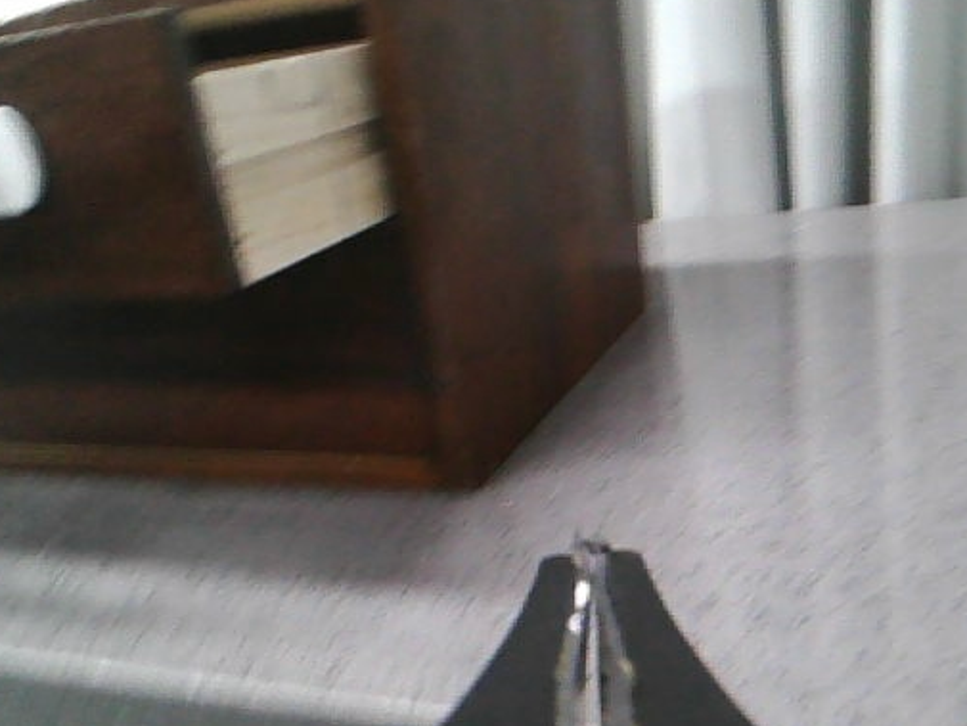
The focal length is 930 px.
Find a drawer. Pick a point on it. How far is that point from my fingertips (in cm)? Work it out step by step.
Where the fingertips would meet: pixel (598, 619), depth: about 11.7 cm
Drawer: pixel (209, 135), depth: about 27.6 cm
Forward = object depth - fingertip depth = 27.6 - 11.7 = 15.9 cm
Right of the fingertips: about -11.3 cm
Down from the fingertips: about -9.9 cm
Total distance = sqrt(forward^2 + right^2 + down^2) = sqrt(15.9^2 + (-11.3)^2 + (-9.9)^2) = 21.9 cm
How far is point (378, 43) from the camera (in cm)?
34.1
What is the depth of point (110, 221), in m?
0.290
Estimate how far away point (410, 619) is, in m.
0.318
